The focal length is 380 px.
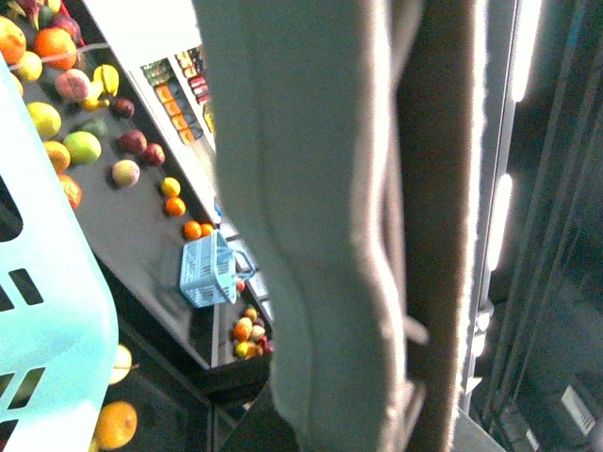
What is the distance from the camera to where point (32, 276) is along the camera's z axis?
207 millimetres

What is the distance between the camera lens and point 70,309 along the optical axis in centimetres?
21.5

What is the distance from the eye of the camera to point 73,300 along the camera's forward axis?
21.5 cm

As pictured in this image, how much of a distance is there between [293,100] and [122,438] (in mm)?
871

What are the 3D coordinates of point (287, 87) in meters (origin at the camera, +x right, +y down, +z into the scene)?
(-0.002, -0.021, 0.055)

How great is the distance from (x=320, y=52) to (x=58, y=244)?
20.7cm

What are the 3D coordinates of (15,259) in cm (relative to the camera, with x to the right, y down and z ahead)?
(-15.6, 1.6, 20.4)

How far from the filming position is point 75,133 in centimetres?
87.7

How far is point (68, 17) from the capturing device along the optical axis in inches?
37.62

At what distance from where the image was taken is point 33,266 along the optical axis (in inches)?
8.12

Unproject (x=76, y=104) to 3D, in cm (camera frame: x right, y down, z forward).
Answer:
(-57.6, -32.4, 95.7)

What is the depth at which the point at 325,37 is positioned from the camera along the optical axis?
5.2cm

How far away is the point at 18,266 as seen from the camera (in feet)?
0.672

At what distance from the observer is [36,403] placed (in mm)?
194
